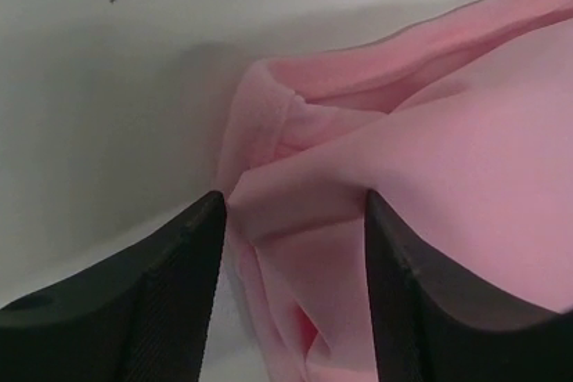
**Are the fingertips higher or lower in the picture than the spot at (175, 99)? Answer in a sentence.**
The fingertips are lower in the picture.

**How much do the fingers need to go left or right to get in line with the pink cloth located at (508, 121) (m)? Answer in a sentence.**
The sideways correction needed to align the end effector with the pink cloth located at (508, 121) is 0.06m to the right.

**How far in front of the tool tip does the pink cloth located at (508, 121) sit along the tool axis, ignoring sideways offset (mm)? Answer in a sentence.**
Along where the gripper points, the separation between its tips and the pink cloth located at (508, 121) is 26mm.

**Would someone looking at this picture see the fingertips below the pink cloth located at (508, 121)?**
Yes.

